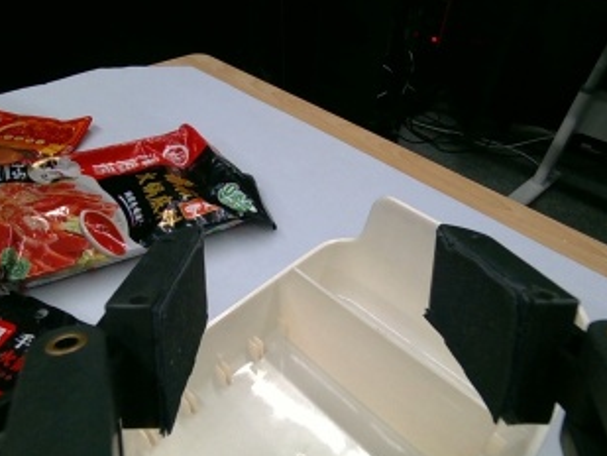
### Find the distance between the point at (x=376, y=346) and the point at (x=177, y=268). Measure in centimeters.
16.5 centimeters

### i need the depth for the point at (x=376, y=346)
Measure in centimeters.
22.0 centimeters

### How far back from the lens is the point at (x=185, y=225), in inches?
12.5 inches

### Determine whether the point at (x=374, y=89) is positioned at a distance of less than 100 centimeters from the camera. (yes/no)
No

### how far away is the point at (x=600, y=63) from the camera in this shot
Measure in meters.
1.338 meters

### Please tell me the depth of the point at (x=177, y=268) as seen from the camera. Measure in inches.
3.0 inches

